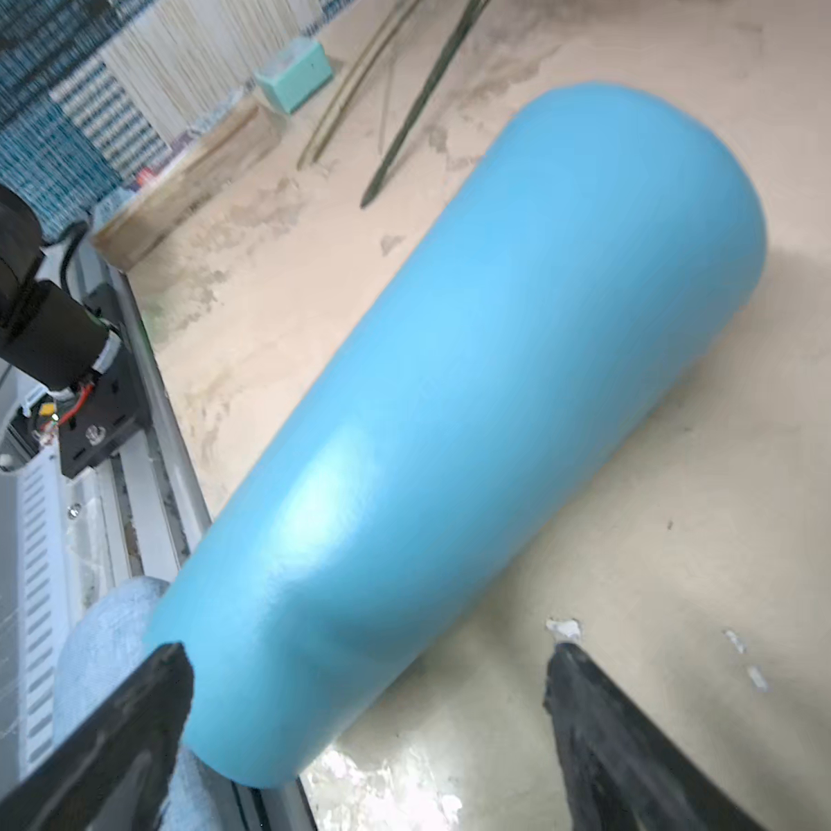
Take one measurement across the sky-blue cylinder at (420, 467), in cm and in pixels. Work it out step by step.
Actual size ≈ 20.5 cm
Opposite edges: (192, 749), (700, 123)
Apparent size = sqrt((700 - 192)^2 + (749 - 123)^2) = 806 px
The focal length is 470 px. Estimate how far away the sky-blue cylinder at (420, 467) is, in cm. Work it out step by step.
Depth = focal length * actual size / apparent size = 470 * 20.5 / 806 = 12.0 cm
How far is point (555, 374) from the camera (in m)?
0.12
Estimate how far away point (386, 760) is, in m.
0.16
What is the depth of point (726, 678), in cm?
13.7
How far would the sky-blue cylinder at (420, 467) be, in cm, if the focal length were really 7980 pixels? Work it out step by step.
Depth = focal length * actual size / apparent size = 7980 * 20.5 / 806 = 203.0 cm
